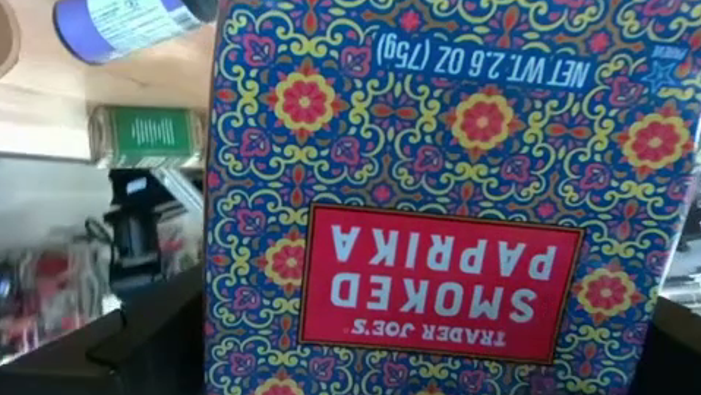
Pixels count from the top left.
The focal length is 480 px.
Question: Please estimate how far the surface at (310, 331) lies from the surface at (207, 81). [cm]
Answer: 33.6

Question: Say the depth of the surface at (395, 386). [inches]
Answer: 2.6

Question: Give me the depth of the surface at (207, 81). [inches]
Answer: 14.3

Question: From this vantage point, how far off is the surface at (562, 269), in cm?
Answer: 6.3

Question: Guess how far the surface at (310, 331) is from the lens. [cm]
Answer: 6.4

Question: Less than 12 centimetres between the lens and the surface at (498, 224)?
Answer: Yes

